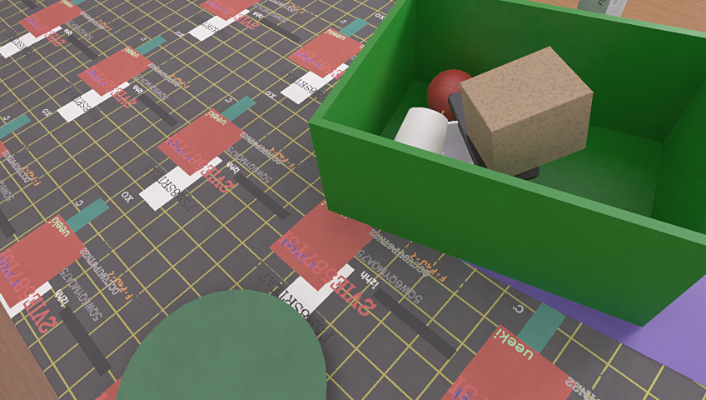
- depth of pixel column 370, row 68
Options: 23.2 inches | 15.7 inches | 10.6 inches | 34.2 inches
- 23.2 inches
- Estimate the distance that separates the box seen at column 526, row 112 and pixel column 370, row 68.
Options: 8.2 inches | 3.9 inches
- 8.2 inches
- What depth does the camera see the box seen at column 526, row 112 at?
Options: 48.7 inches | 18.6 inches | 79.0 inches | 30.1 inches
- 18.6 inches
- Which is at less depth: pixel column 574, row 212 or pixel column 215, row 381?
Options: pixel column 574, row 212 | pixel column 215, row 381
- pixel column 574, row 212
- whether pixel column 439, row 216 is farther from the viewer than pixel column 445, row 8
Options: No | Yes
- No
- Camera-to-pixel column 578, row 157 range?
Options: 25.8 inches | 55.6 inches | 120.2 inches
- 25.8 inches
